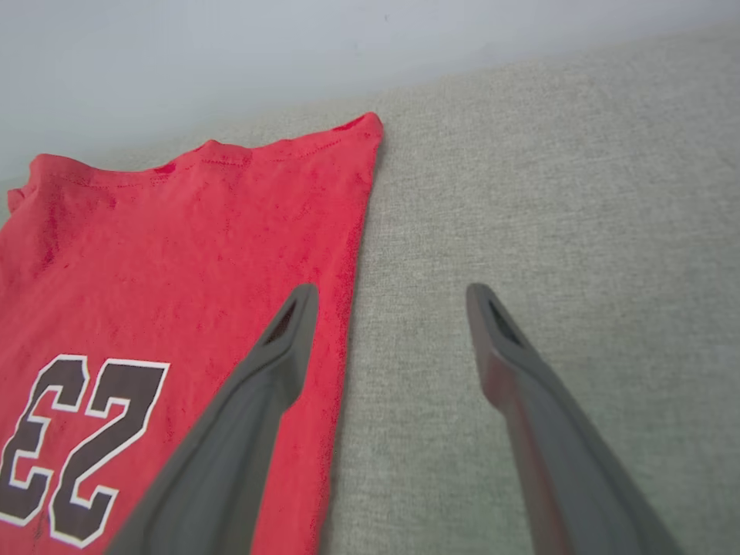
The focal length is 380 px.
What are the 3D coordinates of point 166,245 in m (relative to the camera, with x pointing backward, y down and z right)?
(-0.236, -0.020, -0.125)

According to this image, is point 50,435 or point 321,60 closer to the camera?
point 50,435

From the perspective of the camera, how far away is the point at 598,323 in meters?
0.14

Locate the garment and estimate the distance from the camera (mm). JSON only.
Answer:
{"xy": [150, 253], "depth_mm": 236}

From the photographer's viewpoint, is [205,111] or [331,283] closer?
[331,283]

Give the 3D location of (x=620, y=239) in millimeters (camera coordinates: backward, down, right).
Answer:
(-151, -16, 105)

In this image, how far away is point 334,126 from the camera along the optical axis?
0.25 meters

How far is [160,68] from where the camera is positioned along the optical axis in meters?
0.41

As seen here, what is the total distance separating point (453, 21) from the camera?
0.34m

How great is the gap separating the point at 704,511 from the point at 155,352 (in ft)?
0.77

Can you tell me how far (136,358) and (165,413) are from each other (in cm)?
4.0

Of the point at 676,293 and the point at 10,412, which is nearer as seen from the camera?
the point at 676,293

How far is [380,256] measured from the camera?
0.598 feet

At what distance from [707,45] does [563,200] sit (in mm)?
142

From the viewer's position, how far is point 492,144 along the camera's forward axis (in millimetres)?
197

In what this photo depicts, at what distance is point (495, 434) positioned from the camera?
13.3 centimetres

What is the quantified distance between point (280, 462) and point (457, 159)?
0.547 feet

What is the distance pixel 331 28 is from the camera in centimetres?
35.9
